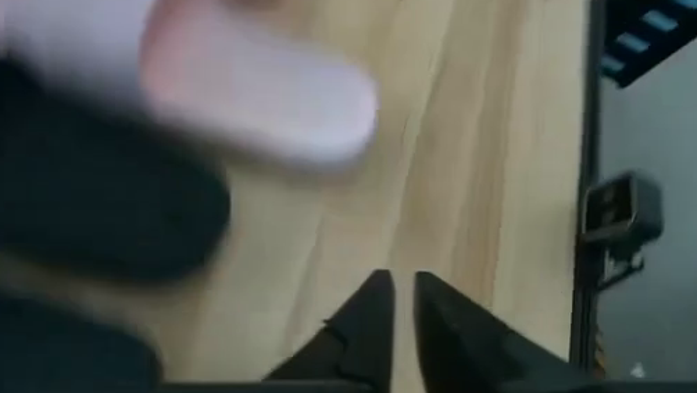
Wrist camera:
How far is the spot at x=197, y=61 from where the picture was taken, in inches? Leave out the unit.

11.9

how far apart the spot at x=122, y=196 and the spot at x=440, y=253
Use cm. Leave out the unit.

19.4

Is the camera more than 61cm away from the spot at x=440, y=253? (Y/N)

N

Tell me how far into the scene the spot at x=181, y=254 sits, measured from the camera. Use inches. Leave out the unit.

9.0

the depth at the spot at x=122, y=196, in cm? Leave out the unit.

23.2

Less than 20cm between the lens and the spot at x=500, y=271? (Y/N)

N

